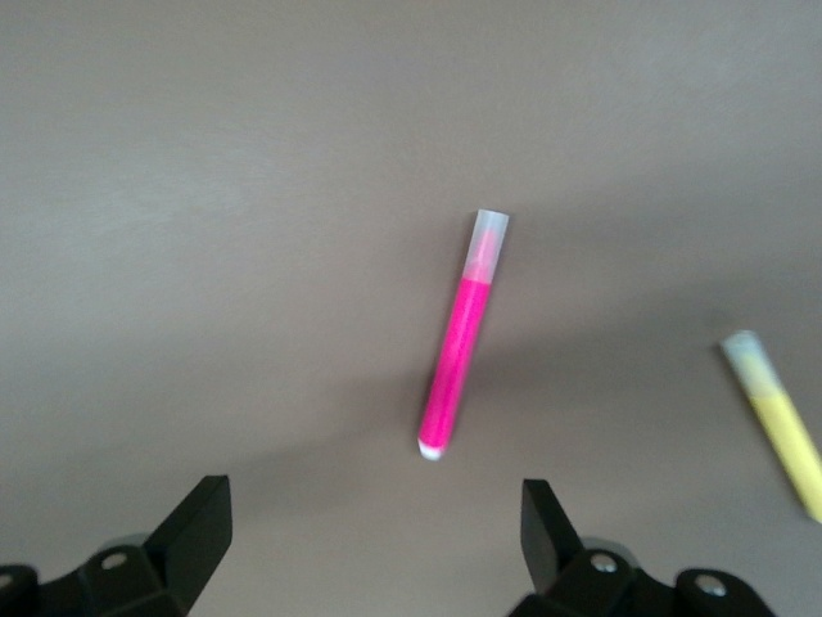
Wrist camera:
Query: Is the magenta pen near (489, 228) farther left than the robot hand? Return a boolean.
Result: false
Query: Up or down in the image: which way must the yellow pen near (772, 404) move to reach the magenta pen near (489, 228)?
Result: up
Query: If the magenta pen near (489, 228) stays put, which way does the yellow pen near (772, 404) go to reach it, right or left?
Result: left
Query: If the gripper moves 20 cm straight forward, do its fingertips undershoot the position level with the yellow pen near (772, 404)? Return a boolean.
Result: false
